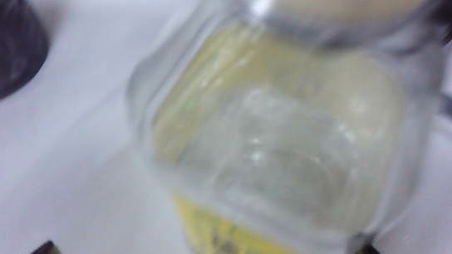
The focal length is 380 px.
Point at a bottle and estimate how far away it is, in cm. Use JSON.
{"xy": [282, 108], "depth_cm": 21.9}
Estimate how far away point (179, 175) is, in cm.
19.8
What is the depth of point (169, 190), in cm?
19.5
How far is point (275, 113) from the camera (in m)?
0.217
